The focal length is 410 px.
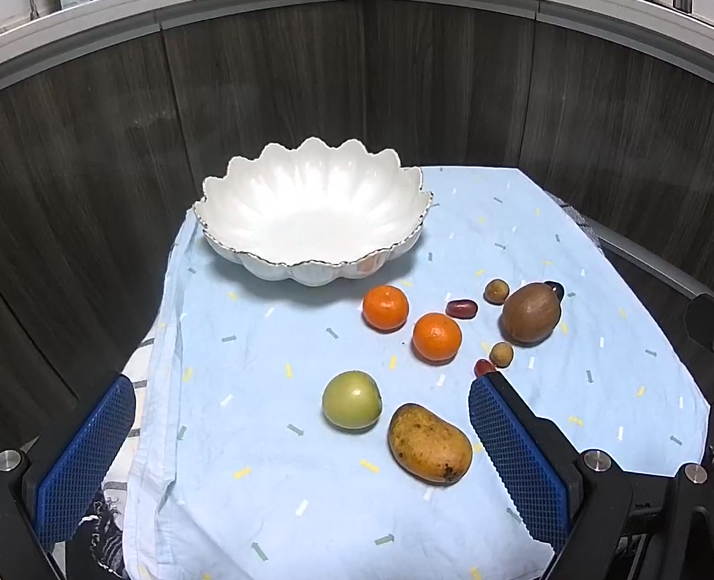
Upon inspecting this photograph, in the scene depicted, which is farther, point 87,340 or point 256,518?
point 87,340

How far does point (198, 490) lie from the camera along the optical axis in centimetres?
27.6

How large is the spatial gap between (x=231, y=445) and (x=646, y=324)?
46.1 cm

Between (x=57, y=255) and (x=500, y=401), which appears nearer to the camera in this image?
(x=500, y=401)

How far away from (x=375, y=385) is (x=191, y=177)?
1.698 feet

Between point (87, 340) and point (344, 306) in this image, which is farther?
point (87, 340)

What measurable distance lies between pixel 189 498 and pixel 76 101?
1.746ft

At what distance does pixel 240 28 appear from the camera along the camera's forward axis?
1.832 feet

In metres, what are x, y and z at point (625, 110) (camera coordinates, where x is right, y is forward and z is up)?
(0.425, 0.482, 0.258)

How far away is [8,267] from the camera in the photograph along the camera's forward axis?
0.462 meters

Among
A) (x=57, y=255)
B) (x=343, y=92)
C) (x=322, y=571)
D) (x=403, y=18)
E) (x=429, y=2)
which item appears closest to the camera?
(x=322, y=571)

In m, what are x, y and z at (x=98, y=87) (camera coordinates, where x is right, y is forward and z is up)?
(-0.365, 0.445, 0.289)

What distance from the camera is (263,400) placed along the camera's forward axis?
0.343m

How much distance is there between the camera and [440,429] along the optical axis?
0.966ft

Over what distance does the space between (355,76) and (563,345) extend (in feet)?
2.293

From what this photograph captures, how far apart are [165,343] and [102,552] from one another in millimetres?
220

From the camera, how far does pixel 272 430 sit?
0.322 m

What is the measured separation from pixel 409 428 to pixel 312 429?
3.27 inches

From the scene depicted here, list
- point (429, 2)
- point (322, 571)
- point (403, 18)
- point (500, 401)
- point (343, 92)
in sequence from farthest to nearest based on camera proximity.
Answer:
1. point (343, 92)
2. point (403, 18)
3. point (429, 2)
4. point (322, 571)
5. point (500, 401)

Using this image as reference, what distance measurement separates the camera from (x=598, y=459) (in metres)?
0.071

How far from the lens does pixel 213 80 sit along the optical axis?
0.578 meters

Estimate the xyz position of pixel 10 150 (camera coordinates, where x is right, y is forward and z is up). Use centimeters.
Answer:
(-47.5, 38.7, 18.7)

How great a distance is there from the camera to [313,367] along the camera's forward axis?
373 mm
